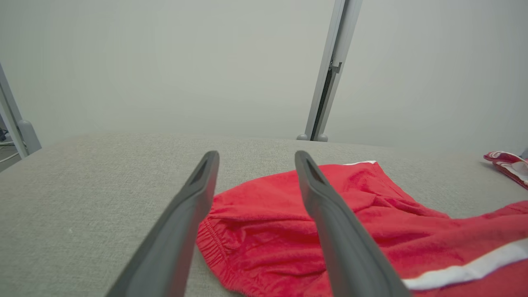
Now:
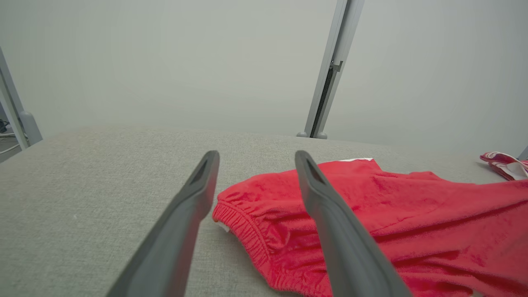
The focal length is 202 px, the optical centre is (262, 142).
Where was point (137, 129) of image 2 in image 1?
[135, 136]
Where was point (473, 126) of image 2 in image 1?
[475, 124]
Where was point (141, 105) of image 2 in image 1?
[139, 111]
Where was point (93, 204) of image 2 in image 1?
[89, 216]
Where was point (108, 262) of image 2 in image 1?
[104, 279]
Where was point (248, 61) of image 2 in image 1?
[246, 64]
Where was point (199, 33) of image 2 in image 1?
[197, 38]
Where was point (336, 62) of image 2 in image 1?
[335, 64]
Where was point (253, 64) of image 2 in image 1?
[251, 67]
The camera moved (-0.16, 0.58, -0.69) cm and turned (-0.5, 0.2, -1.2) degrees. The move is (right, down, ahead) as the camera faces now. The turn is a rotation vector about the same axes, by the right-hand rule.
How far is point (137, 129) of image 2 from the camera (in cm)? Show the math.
Match in image 1: (135, 136)
Lens distortion: small
With the camera's turn undone = (135, 136) rotated by (0.5, -0.2, 1.2) degrees = (134, 132)
Shift in x = 134 - 137 = -3 px, too small to triangulate
Depth ≈ 40.2 cm
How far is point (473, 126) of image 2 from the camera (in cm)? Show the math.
Match in image 1: (475, 124)
Lens distortion: too large to triangulate
Depth ≈ 78.9 cm
